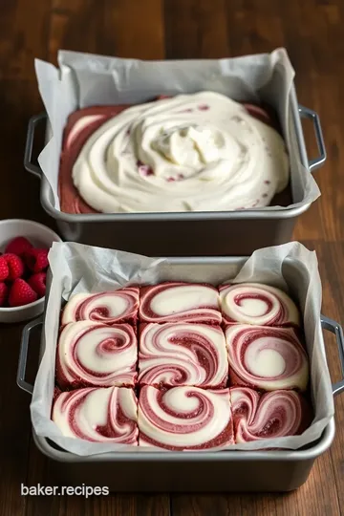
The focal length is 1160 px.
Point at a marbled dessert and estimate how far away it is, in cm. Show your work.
Location: (172, 157)
Opposite edges: (61, 162), (285, 151)
Size in pixels = sqrt((285 - 61)^2 + (162 - 151)^2) = 224 px
Actual size: about 19.8 cm
Depth = focal length * actual size / size in pixels = 1160 * 19.8 / 224 = 102.5 cm
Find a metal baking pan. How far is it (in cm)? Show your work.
Location: (184, 225)
Opposite edges: (58, 227), (308, 204)
Size in pixels = sqrt((308 - 58)^2 + (227 - 204)^2) = 251 px
Actual size: about 20.8 cm
Depth = focal length * actual size / size in pixels = 1160 * 20.8 / 251 = 96.1 cm
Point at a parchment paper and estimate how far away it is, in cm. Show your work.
Location: (154, 270)
Opposite edges: (45, 319), (317, 319)
Size in pixels = 317 - 45 = 272 px
Actual size: about 21.7 cm
Depth = focal length * actual size / size in pixels = 1160 * 21.7 / 272 = 92.5 cm
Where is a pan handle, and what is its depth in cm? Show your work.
Location: (25, 354)
Opposite edges: (21, 388), (31, 321)
Size in pixels = sqrt((31 - 21)^2 + (388 - 321)^2) = 68 px
Actual size: about 5.0 cm
Depth = focal length * actual size / size in pixels = 1160 * 5.0 / 68 = 85.3 cm
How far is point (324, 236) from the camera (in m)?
1.053
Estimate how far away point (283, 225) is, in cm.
96.4
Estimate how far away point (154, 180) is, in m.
1.011
